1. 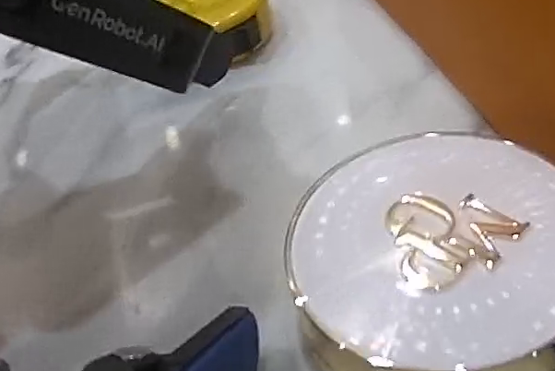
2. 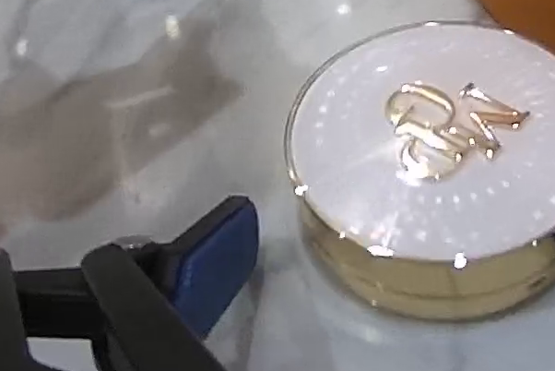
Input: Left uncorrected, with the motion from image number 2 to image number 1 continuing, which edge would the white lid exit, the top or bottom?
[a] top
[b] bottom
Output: b
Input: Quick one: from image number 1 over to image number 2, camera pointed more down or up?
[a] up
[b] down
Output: b
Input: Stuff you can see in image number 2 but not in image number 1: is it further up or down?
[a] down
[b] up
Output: a
